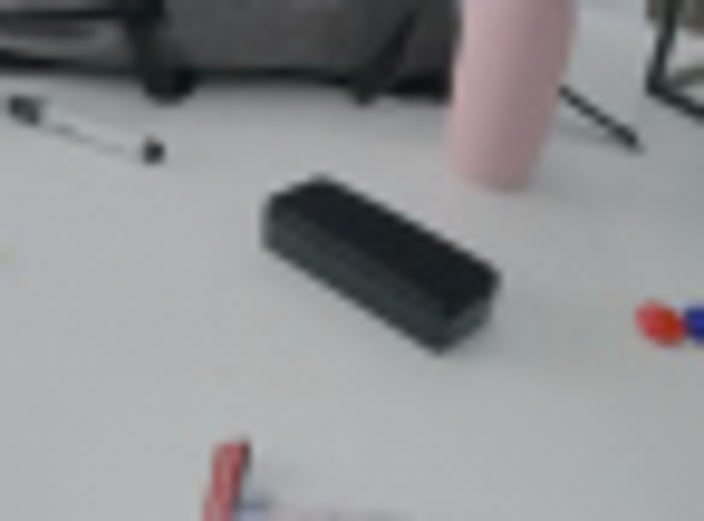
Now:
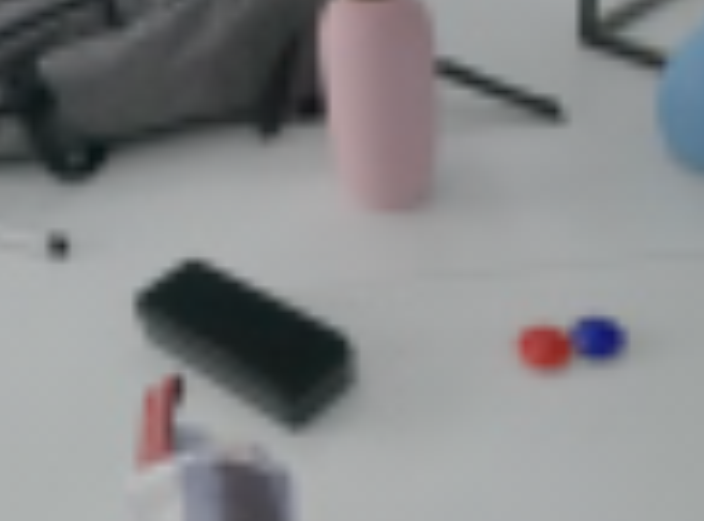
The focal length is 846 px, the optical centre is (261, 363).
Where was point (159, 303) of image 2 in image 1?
[294, 208]
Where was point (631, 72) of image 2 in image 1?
[695, 127]
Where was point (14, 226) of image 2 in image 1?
[103, 125]
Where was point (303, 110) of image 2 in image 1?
[401, 88]
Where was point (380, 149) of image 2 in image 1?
[499, 125]
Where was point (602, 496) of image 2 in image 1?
out of view
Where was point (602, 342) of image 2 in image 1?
out of view
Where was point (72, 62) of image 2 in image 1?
out of view
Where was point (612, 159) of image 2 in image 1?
[686, 190]
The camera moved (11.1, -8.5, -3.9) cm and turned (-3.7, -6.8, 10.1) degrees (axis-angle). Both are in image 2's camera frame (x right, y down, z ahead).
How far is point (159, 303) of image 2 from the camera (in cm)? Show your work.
Match in image 1: (294, 208)
Lens distortion: small
With the camera's turn undone = (294, 208) rotated by (3.7, 6.8, -10.1) degrees = (363, 137)
Disparity in x = 363 − 159 = 204 px
Pixels from centre = 363 − 261 = 102 px
Depth = (focal length × move right − pixels from centre × move ahead) / disparity = (846 × 11.1 − 102 × (-3.9)) / 204 = (9390.6 − (-397.8)) / 204 = 9788.4 / 204 = 48.0 cm
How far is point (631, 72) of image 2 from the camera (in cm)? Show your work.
Match in image 1: (695, 127)
Lens distortion: too large to triangulate
Depth ≈ 70.3 cm
